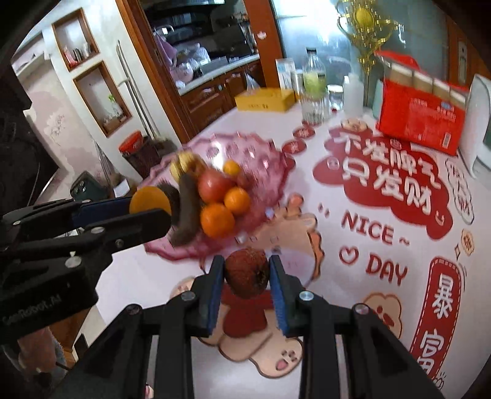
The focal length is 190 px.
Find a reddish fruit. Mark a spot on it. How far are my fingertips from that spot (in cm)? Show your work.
Where the fingertips would meet: pixel (247, 263), depth: about 12.9 cm
Reddish fruit: pixel (246, 266), depth: about 10.5 cm
Ahead = object depth - fingertip depth = 10.5 - 12.9 = -2.4 cm
Right of the fingertips: about -0.1 cm
Down from the fingertips: about -0.5 cm
Straight-line distance = sqrt(ahead^2 + right^2 + down^2) = sqrt((-2.4)^2 + (-0.1)^2 + (-0.5)^2) = 2.5 cm
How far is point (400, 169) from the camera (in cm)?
29.2
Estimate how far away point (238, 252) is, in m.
0.11
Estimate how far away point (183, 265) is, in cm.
28.4
